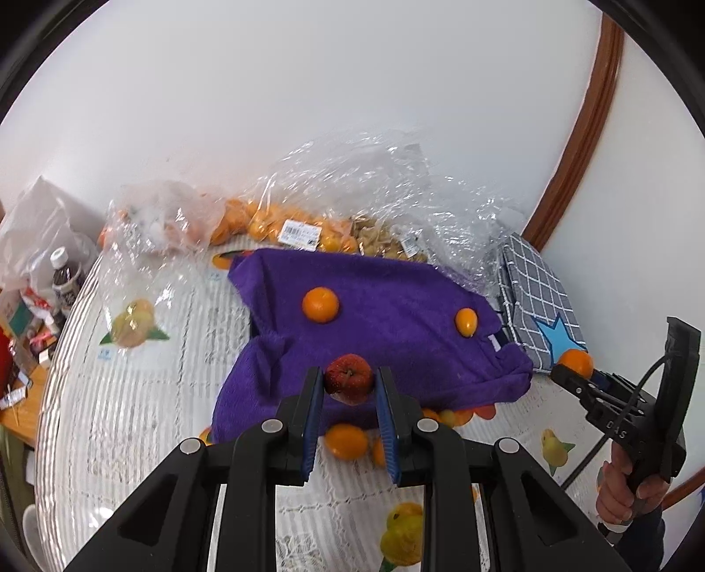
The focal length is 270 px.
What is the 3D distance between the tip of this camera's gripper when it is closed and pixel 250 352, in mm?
119

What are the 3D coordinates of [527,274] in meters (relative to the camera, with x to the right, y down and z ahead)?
(0.362, -0.062, 0.458)

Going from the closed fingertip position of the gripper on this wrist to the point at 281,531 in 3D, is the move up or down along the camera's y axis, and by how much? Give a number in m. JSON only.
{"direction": "down", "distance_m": 0.139}

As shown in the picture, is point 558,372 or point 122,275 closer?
point 558,372

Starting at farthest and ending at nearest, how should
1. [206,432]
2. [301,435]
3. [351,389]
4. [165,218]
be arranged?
[165,218]
[206,432]
[351,389]
[301,435]

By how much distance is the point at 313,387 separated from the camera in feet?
0.322

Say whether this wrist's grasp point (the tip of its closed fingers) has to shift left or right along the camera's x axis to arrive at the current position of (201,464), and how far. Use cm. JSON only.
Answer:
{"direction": "left", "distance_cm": 3.9}

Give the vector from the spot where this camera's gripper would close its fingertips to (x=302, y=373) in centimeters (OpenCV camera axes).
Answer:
(-4.3, 3.1, 12.3)

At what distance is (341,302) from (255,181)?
0.248 m

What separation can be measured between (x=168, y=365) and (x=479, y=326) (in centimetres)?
39.2

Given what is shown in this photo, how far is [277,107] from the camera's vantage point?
33.0cm

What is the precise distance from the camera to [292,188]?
0.380 metres

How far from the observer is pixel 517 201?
1.865 ft

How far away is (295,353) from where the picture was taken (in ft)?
0.877

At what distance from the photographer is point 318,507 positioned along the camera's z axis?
6.76 inches

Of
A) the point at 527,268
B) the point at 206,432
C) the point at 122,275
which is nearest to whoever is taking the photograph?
the point at 206,432

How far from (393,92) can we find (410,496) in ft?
1.805

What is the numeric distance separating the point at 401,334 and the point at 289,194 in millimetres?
261

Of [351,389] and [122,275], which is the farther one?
[122,275]

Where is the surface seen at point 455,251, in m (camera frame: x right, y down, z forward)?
(0.180, -0.089, 0.420)

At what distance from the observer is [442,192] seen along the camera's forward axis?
1.251 feet

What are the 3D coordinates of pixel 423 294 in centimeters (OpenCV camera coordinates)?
(11.4, -1.6, 39.4)

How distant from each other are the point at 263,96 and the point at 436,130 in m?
0.313

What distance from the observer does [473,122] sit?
40.4 centimetres

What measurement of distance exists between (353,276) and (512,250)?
0.344 m

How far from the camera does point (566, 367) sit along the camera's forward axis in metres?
0.188

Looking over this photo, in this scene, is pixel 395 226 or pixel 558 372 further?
pixel 395 226
